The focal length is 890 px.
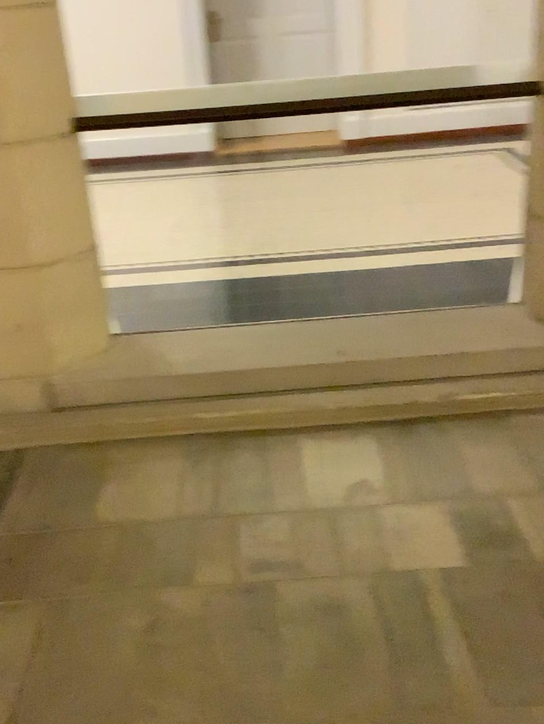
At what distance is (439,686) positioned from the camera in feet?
5.95

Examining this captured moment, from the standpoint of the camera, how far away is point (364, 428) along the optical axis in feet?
9.41

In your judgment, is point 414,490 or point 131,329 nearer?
point 414,490

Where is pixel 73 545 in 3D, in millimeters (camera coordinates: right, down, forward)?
(-536, 494, 2377)

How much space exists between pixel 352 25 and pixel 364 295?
1.41 m

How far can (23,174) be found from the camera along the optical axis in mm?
2856

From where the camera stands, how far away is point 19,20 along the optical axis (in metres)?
2.70

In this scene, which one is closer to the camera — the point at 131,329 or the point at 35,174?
the point at 35,174

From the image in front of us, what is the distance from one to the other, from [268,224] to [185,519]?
263 centimetres

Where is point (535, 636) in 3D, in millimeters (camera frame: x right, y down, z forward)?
(576, 601, 1930)

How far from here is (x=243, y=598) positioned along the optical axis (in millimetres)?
2120

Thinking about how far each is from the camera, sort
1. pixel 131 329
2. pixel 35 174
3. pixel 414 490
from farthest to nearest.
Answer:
pixel 131 329 > pixel 35 174 > pixel 414 490

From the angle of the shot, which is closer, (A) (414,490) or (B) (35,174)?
(A) (414,490)

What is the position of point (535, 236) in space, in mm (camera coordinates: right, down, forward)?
(935, -443, 3161)

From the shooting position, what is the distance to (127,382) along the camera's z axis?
308 cm

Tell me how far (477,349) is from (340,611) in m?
1.33

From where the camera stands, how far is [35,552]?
235 cm

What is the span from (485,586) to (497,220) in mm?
2772

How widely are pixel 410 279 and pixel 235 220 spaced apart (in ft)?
3.83

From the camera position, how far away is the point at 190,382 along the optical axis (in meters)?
3.08

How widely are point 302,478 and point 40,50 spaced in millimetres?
1545

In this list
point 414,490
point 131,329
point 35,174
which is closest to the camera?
point 414,490

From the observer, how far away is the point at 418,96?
9.73ft
